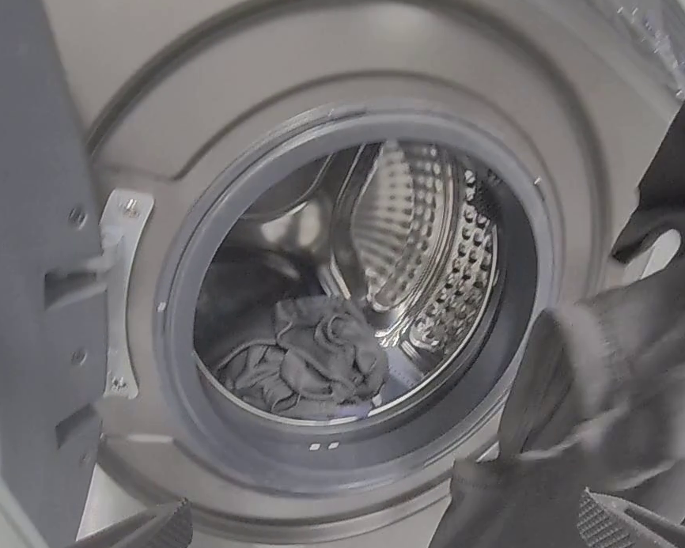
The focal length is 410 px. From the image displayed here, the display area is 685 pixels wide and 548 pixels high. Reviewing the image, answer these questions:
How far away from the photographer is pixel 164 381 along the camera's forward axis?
0.835ft

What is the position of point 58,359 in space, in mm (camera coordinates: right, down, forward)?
(-127, 36, 161)

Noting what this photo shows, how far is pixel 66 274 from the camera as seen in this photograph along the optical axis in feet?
0.515

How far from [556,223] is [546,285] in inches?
2.22

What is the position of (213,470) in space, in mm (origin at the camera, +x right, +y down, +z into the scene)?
(-102, 150, 292)

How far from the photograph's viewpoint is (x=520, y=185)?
28.9 cm

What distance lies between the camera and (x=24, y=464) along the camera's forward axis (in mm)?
149

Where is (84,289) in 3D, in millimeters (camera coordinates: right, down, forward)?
(-117, 5, 170)

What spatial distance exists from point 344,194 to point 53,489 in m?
0.464

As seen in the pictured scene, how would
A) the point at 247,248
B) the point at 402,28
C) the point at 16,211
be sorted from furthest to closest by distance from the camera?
1. the point at 247,248
2. the point at 402,28
3. the point at 16,211

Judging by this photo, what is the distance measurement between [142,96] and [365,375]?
1.145 ft

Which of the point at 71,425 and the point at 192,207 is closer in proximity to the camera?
the point at 71,425

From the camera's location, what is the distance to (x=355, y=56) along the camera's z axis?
0.225 m

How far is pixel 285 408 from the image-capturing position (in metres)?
0.402

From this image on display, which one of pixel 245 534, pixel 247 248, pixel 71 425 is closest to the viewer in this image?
pixel 71 425

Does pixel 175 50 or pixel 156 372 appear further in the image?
pixel 156 372

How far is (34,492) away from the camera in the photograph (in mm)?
155

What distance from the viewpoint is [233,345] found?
46.0cm

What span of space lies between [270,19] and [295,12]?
0.046 feet

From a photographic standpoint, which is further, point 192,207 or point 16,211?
point 192,207

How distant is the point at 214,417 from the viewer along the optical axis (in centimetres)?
28.1

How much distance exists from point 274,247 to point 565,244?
362mm

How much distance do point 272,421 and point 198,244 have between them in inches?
8.58
